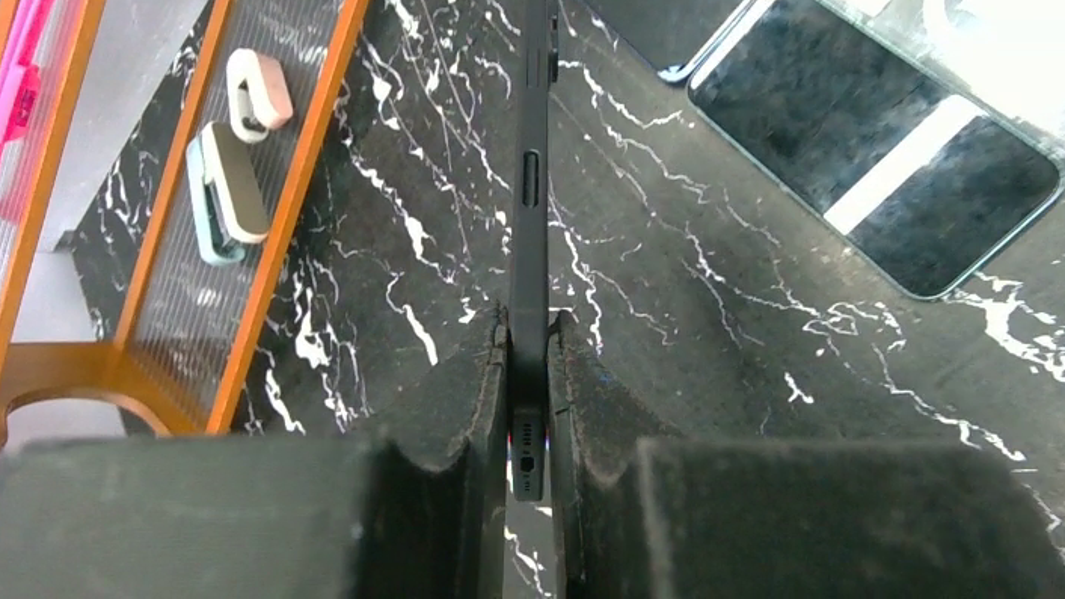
What's the camera's distance to the phone seen at (895, 157)?

approx. 26.6 cm

What would the phone seen at (895, 157) measure tip to tip?

approx. 14.5 cm

How wide is the phone seen at (895, 157) from the gripper's point of view?

approx. 7.0 cm

